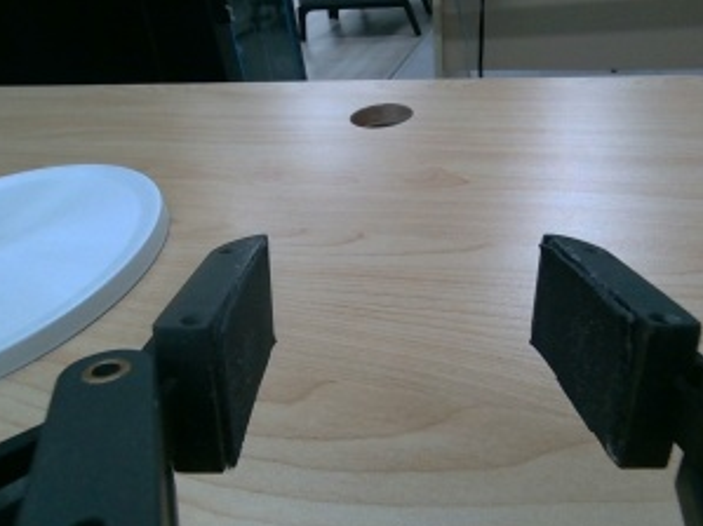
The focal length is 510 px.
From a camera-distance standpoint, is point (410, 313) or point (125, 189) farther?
point (125, 189)

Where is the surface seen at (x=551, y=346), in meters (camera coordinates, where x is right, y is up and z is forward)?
(0.039, -0.016, 0.099)

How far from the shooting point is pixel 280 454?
174 mm

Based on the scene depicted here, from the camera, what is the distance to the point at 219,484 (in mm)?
168

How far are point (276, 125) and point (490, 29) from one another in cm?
118.7

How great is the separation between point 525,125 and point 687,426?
31.7 cm

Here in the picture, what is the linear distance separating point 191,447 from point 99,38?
160.8 centimetres

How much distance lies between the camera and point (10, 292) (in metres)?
0.255

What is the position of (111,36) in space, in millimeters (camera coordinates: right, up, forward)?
(-641, 610, 1386)

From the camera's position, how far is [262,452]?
0.575 ft

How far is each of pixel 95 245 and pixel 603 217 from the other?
0.266m

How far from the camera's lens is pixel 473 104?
0.394 metres

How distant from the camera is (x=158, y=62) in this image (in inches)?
55.68

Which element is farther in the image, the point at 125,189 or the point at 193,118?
the point at 193,118

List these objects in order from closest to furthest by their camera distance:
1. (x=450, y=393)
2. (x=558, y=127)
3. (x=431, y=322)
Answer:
1. (x=450, y=393)
2. (x=431, y=322)
3. (x=558, y=127)

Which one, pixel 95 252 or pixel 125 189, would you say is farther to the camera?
pixel 125 189

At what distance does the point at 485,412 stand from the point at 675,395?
10.9cm

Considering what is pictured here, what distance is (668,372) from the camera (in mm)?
70

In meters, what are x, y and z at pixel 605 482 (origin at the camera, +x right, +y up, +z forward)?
(0.076, -0.066, 0.149)

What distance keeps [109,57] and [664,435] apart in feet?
5.391

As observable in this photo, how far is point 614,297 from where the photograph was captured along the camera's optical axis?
0.250 feet

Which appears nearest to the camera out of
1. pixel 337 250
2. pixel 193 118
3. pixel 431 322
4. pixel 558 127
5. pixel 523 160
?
pixel 431 322

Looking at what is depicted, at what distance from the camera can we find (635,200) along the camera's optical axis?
262 mm
